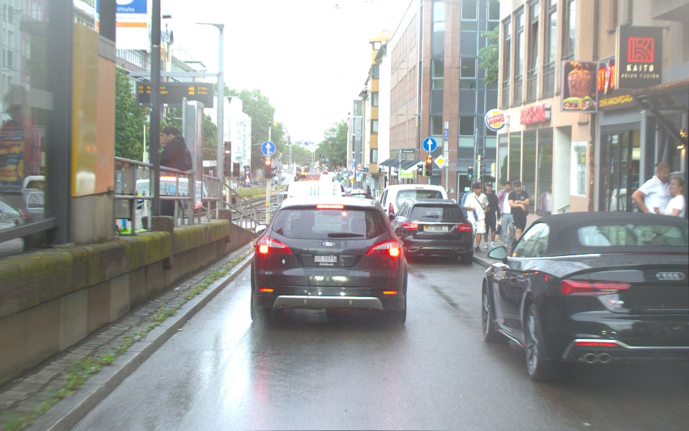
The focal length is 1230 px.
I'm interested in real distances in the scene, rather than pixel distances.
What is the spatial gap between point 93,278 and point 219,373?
143 centimetres

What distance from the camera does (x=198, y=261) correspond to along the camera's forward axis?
1964 centimetres

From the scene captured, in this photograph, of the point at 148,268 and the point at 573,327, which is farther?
the point at 148,268

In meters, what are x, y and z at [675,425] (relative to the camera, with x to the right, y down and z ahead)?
(2.41, 1.54, 8.88)

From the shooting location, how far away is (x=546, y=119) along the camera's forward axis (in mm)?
31039

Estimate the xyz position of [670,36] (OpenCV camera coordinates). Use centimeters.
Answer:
(518, -273, 1941)

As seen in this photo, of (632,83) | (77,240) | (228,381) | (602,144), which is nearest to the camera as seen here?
(228,381)

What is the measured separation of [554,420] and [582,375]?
1.60ft

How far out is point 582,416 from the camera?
9.11 m

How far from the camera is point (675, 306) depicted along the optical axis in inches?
365

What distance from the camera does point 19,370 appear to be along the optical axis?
8.76m

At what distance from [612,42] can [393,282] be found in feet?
41.9

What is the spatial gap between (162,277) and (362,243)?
3.64 meters

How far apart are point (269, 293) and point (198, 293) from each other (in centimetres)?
375

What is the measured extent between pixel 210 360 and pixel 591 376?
3646 mm

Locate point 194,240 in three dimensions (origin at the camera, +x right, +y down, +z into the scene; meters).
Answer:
(-2.20, 0.44, 18.31)

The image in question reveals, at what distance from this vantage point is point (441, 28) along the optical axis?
71.6 metres

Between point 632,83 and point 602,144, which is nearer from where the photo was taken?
point 632,83

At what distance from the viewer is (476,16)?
7570 centimetres

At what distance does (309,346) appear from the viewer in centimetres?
1289

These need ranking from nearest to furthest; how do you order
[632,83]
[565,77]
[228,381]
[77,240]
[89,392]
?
[89,392] → [228,381] → [77,240] → [632,83] → [565,77]

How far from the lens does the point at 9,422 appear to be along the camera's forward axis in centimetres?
747

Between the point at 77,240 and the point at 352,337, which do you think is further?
the point at 352,337
